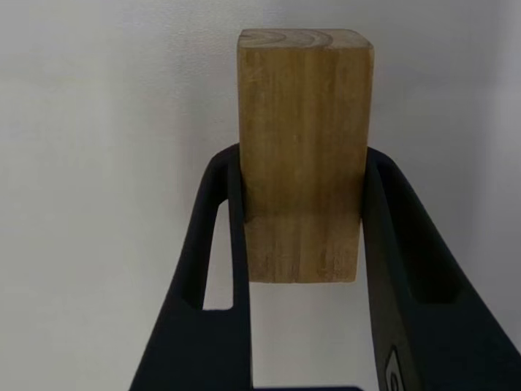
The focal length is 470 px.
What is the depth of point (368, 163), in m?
0.110
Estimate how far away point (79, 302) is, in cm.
15.6
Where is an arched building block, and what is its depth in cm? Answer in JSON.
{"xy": [302, 132], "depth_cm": 10.4}
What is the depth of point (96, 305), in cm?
15.6
